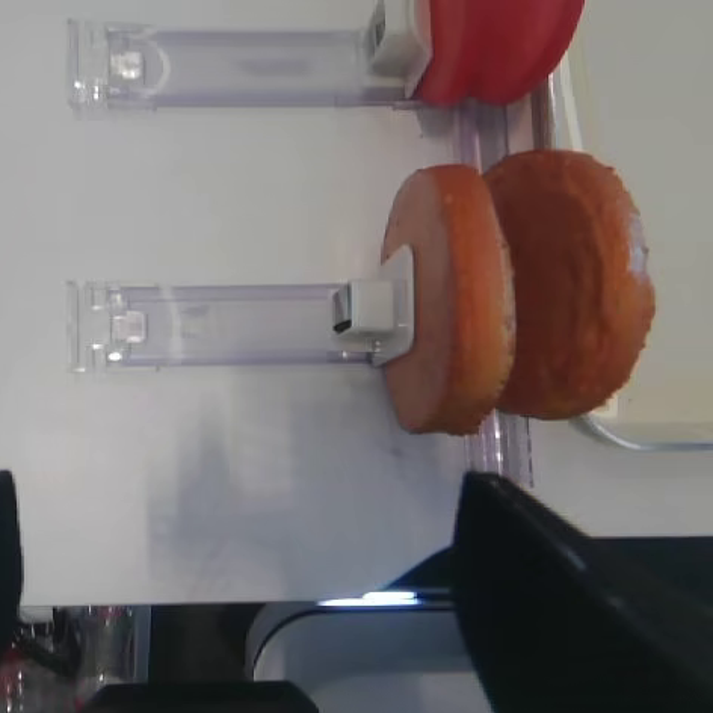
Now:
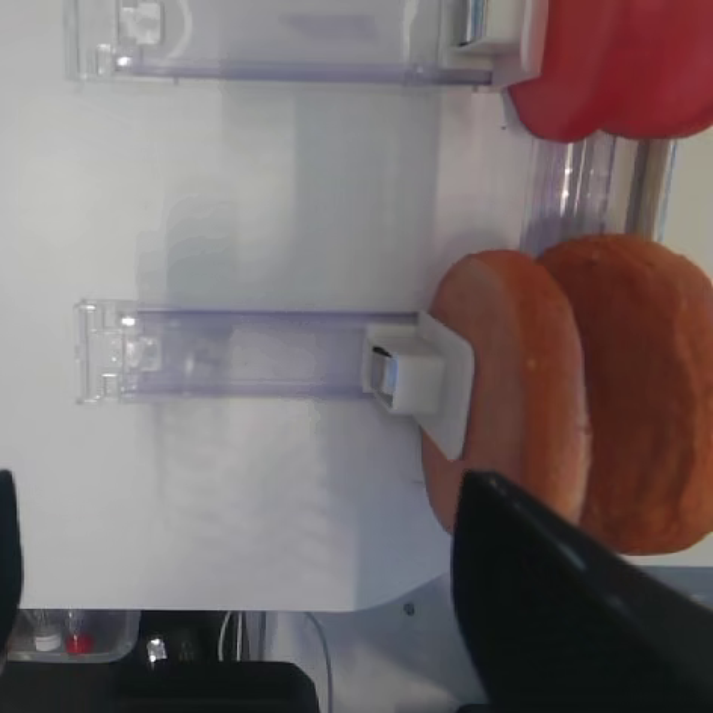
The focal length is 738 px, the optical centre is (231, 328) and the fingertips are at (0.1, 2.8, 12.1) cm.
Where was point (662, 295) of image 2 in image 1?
[565, 179]
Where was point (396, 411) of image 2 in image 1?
[354, 329]
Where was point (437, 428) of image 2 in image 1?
[392, 341]
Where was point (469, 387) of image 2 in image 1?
[411, 284]
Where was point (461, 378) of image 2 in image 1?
[405, 282]
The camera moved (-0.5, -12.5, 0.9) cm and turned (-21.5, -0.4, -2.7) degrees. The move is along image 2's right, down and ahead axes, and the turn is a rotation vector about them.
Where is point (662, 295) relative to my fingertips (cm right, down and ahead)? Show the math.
In image 1: (565, 179)
Lens distortion: small
With the camera's turn undone = (565, 179) rotated by (21.5, 0.4, 2.7) degrees = (641, -130)
Disparity in y = -130 - 295 = -425 px
Pixels from centre = -130 - 328 = -458 px
Depth = (focal length * move down - pixels from centre * move ahead) / disparity = (738 * (-12.5) - (-458) * 0.9) / (-425) = (-9225 - (-412.2)) / (-425) = -8812.8 / (-425) = 20.7 cm
Right of the camera = (x - centre x) * depth / focal length = (662 - 231) * 20.7 / 738 = 12.1 cm
Down from the camera = (y - centre y) * depth / focal length = (295 - 328) * 20.7 / 738 = -0.9 cm
Offset = (right, down, depth) - fingertips = (12.1, -0.9, 20.7) - (0.1, 2.8, 12.1) = (12.0, -3.7, 8.6) cm
Would closing now pinch that exact spot? no
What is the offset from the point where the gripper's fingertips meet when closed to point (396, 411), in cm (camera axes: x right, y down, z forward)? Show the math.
In image 1: (354, 329)
Lens distortion: small
With the camera's turn undone = (354, 329) rotated by (21.5, 0.4, 2.7) degrees = (375, 45)
Disparity in y = 45 - 411 = -366 px
Pixels from centre = 45 - 328 = -283 px
Depth = (focal length * move down - pixels from centre * move ahead) / disparity = (738 * (-12.5) - (-283) * 0.9) / (-366) = (-9225 - (-254.7)) / (-366) = -8970.3 / (-366) = 24.5 cm
Right of the camera = (x - centre x) * depth / focal length = (396 - 231) * 24.5 / 738 = 5.5 cm
Down from the camera = (y - centre y) * depth / focal length = (411 - 328) * 24.5 / 738 = 2.8 cm
Offset = (right, down, depth) - fingertips = (5.5, 2.8, 24.5) - (0.1, 2.8, 12.1) = (5.4, 0.0, 12.4) cm
Would closing now pinch that exact spot? no
